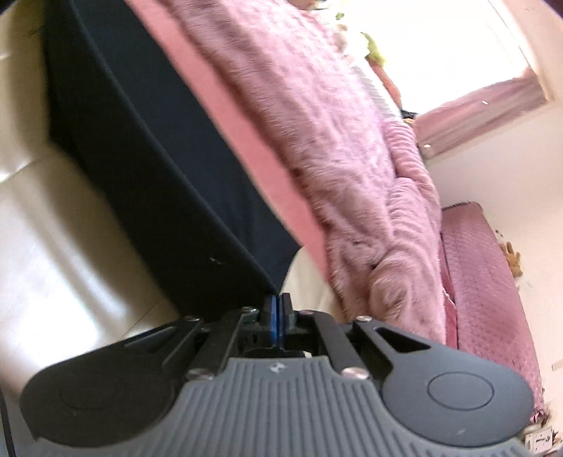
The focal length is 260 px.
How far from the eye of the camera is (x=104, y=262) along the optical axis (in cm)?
20.8

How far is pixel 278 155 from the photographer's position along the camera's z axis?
0.50 metres

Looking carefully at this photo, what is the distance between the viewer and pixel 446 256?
152.4 cm

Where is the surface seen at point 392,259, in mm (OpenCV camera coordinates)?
(197, 42, 431)

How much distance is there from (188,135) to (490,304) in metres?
1.50

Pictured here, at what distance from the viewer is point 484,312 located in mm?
1007

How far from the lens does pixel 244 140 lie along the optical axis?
442mm

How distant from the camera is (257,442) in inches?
1.42

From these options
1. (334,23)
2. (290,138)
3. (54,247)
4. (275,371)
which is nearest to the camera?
(275,371)

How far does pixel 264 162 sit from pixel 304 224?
13.7 cm

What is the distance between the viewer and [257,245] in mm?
364

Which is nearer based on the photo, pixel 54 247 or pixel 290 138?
pixel 54 247

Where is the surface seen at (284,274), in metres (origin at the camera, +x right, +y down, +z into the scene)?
(0.008, 0.058, 0.394)

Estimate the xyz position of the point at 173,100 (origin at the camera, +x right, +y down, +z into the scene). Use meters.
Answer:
(-0.159, -0.203, 0.332)

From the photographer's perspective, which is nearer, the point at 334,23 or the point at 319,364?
the point at 319,364

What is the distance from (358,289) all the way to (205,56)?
55.4 cm

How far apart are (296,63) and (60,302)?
73.8 centimetres

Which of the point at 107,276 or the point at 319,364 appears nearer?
the point at 319,364

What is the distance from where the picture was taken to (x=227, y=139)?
15.83 inches

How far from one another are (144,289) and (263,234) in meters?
0.20

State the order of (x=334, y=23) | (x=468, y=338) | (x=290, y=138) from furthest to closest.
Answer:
(x=334, y=23), (x=468, y=338), (x=290, y=138)

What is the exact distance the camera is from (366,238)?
1.605 ft
